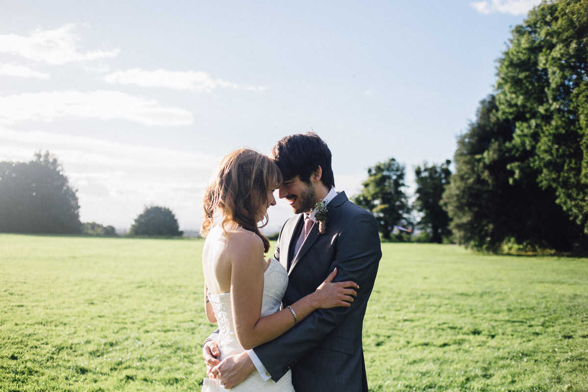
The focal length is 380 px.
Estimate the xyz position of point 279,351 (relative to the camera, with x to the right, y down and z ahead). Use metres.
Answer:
(-0.09, 0.96, 2.35)

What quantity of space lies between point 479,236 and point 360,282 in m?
34.9

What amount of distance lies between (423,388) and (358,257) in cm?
457

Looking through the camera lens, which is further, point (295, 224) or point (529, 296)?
point (529, 296)

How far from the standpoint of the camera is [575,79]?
2239 centimetres

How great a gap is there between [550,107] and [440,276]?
14589mm

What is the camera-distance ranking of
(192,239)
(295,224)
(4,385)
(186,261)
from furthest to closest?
(192,239) → (186,261) → (4,385) → (295,224)

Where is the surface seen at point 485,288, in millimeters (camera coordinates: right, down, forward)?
(7574, 3675, 15031)

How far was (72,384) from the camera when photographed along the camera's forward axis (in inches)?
219

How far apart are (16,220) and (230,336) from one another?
7791cm

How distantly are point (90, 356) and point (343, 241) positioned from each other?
20.7 feet

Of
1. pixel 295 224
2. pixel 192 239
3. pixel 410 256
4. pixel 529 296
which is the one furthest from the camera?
pixel 192 239

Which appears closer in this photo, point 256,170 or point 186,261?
point 256,170

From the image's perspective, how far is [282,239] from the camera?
11.3 ft

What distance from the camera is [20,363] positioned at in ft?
20.1

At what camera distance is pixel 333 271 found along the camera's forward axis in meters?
2.52

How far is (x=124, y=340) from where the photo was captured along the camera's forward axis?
786 centimetres

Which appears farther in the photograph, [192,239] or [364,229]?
[192,239]

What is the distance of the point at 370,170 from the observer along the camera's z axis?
78.2 metres

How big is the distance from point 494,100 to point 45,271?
36.2m

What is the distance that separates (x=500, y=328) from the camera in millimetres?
9406

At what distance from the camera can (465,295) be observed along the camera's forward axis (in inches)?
542

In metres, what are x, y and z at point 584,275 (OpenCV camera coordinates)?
(14.37, 3.94, 18.80)
